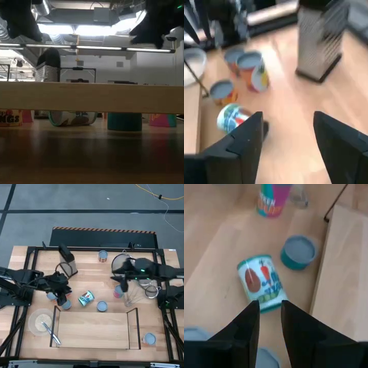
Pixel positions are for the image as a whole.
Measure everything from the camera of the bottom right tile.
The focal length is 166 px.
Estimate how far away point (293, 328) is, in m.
0.079
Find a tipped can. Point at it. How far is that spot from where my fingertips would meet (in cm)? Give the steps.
Where the fingertips would meet: pixel (269, 306), depth ≈ 11.0 cm
Tipped can: pixel (262, 282), depth ≈ 25.1 cm
Ahead = object depth − fingertip depth = 25.1 − 11.0 = 14.1 cm
Right of the fingertips ≈ 0.4 cm
Down from the fingertips ≈ -1.2 cm
Straight-line distance = √(ahead² + right² + down²) = √(14.1² + 0.4² + (-1.2)²) = 14.2 cm
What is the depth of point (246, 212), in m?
0.382
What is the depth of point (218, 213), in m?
0.369
